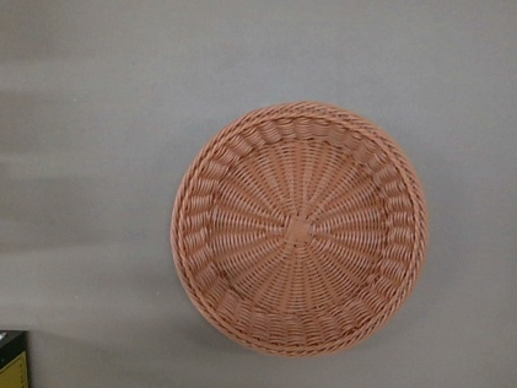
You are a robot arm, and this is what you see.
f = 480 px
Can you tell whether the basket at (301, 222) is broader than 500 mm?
nope
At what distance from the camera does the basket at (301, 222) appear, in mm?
about 582 mm
